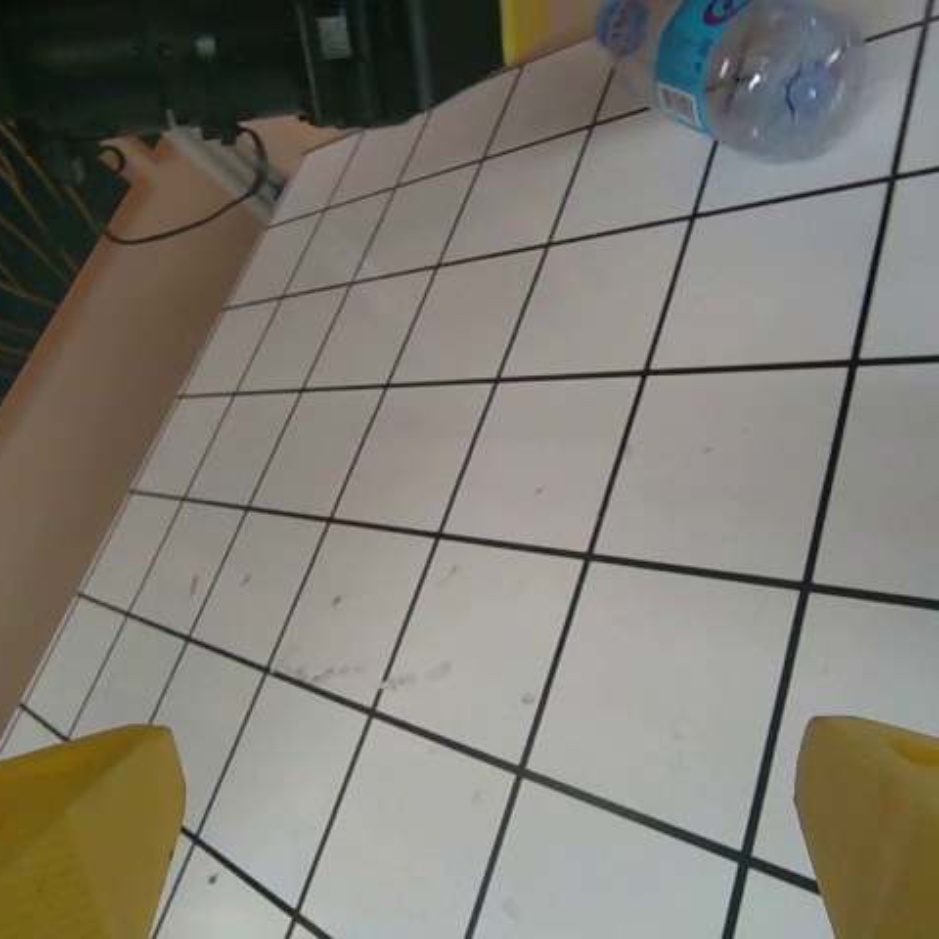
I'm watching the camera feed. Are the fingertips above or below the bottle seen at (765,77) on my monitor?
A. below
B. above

A

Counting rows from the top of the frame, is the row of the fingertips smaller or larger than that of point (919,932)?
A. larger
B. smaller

B

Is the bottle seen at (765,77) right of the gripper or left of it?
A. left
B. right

B

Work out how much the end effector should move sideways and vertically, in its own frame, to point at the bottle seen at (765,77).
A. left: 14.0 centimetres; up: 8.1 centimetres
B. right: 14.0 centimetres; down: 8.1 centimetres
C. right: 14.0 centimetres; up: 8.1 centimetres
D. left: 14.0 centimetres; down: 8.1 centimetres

C

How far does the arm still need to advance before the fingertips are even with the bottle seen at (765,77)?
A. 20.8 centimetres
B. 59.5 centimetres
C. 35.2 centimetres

C

